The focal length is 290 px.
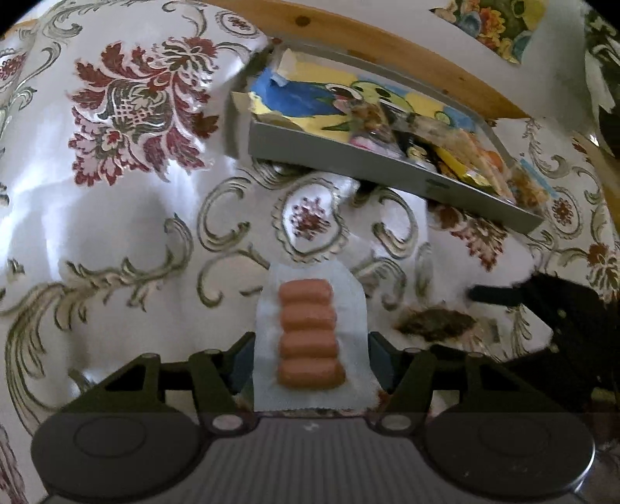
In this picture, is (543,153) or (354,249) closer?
(354,249)

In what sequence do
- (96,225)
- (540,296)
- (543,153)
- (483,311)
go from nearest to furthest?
(96,225)
(540,296)
(483,311)
(543,153)

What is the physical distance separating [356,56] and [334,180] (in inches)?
11.46

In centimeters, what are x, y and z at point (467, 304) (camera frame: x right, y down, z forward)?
(14.6, 3.3, 24.2)

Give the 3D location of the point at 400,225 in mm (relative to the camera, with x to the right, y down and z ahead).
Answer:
(74, -36, 232)

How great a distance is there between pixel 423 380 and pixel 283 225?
15.4 cm

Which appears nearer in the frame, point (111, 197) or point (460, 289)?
point (111, 197)

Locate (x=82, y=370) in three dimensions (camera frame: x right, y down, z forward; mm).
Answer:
(-107, 47, 95)

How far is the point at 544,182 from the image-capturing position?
0.276 metres

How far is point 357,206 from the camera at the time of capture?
0.789ft

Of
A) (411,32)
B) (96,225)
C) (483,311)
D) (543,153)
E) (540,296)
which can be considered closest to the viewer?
(96,225)

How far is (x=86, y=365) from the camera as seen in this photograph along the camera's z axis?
100mm

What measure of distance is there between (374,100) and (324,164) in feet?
0.632

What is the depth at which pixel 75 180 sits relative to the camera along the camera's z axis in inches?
5.30

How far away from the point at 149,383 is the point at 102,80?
0.240 meters

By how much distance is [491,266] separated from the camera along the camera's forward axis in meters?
0.256

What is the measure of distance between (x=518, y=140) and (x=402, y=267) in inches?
14.27

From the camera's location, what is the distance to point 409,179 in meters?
0.240

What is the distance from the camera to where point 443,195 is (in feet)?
0.835

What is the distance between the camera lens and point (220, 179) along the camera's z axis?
0.734ft

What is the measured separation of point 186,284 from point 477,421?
171 millimetres

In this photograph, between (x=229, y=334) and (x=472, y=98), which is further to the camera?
(x=472, y=98)

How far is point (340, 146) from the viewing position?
214 millimetres
